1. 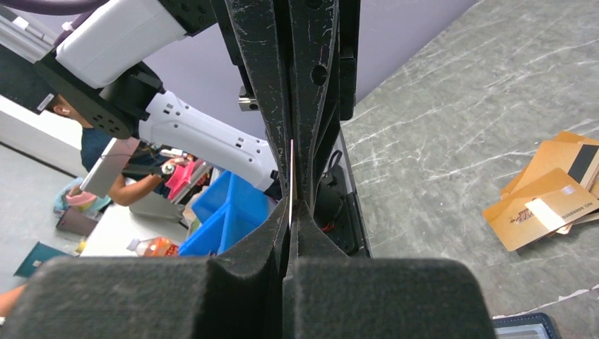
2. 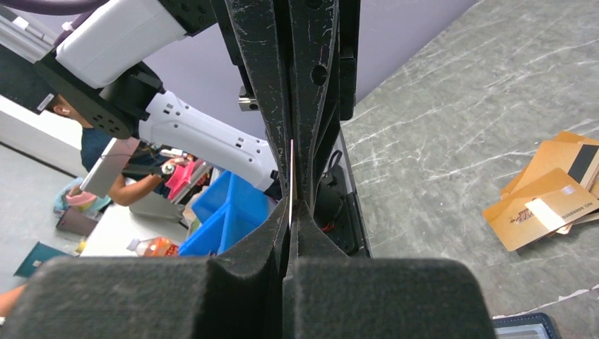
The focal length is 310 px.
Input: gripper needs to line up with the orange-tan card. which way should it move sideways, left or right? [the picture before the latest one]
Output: Right.
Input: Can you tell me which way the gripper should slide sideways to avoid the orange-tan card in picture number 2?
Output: Left.
